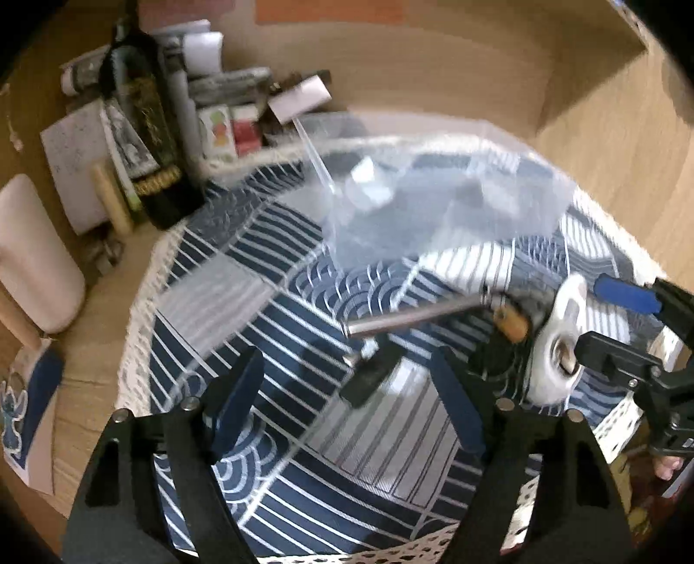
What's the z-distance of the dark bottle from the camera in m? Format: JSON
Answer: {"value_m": 0.152}
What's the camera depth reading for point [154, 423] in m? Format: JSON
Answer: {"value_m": 0.061}
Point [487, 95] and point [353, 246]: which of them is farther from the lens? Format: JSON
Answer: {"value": "point [487, 95]"}
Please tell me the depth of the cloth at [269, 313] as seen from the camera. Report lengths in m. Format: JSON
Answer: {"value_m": 0.167}
